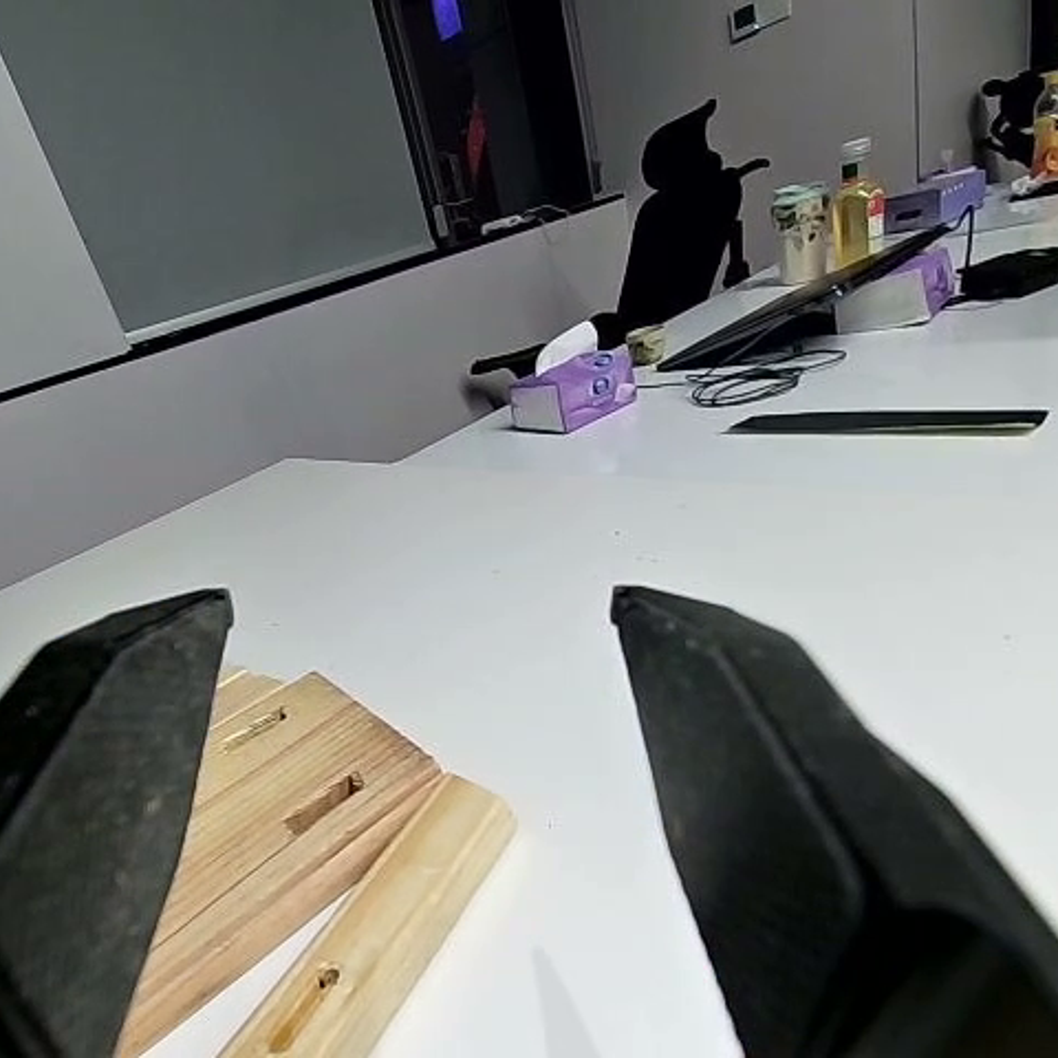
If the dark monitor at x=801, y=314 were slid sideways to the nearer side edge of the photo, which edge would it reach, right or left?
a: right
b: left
a
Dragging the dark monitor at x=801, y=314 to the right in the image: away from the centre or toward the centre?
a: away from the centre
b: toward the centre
a
